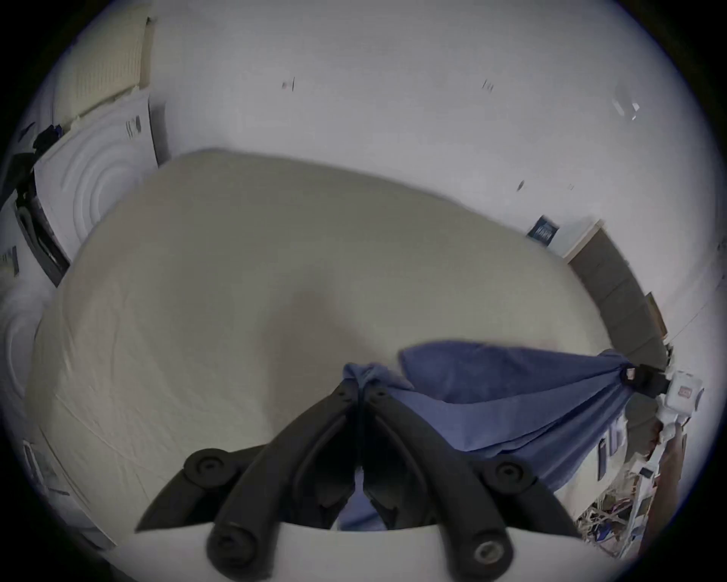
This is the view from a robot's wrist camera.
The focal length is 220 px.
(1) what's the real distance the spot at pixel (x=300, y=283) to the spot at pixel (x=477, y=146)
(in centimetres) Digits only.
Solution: 78.0
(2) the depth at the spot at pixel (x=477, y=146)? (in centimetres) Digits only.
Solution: 59.9
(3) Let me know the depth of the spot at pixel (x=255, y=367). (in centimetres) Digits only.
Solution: 26.2
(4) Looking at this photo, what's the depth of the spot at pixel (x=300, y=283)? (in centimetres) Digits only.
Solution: 35.9
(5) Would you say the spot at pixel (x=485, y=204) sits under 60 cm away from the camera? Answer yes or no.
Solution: No.
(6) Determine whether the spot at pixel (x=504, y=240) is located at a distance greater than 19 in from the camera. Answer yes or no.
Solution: Yes.
